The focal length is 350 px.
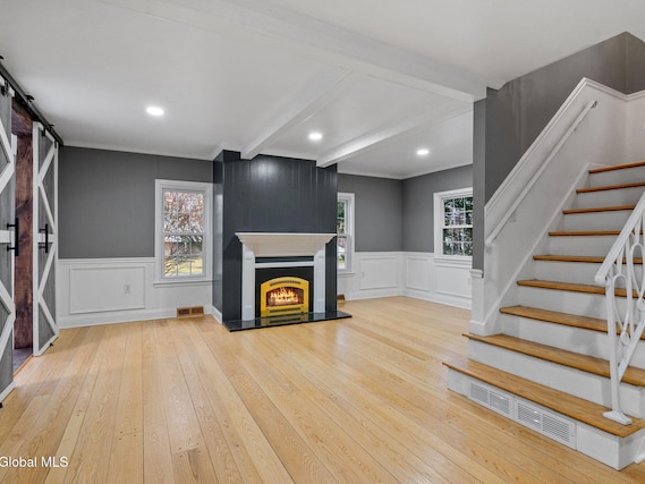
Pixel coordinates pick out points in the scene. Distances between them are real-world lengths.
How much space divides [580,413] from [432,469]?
916 millimetres

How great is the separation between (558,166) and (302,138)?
9.50 ft

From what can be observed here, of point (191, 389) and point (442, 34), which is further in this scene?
point (191, 389)

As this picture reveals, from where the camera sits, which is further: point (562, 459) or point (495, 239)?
point (495, 239)

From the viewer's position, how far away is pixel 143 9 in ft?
5.68

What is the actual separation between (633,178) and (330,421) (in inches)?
131

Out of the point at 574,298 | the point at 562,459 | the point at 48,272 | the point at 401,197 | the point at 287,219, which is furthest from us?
the point at 401,197

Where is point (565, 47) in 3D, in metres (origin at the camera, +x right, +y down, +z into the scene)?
(1.60, -1.29, 2.32)

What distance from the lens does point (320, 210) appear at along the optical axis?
224 inches

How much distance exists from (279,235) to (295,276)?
78 cm

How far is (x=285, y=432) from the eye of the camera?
2.19m

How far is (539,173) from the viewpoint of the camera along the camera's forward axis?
298 centimetres

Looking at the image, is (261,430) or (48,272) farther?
(48,272)

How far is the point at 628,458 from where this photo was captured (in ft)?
6.17

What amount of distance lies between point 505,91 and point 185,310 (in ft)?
16.3

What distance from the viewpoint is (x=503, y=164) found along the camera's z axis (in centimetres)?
288

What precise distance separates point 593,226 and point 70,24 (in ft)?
13.7

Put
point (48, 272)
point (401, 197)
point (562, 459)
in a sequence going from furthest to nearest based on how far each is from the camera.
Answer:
point (401, 197) → point (48, 272) → point (562, 459)

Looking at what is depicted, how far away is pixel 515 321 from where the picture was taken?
2741 mm

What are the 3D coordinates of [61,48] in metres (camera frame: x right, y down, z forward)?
(-1.82, -1.35, 2.37)

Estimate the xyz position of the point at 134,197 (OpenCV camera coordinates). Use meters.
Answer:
(-2.81, -0.66, 5.09)

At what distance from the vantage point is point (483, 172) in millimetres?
2793

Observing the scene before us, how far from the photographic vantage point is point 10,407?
2485 millimetres
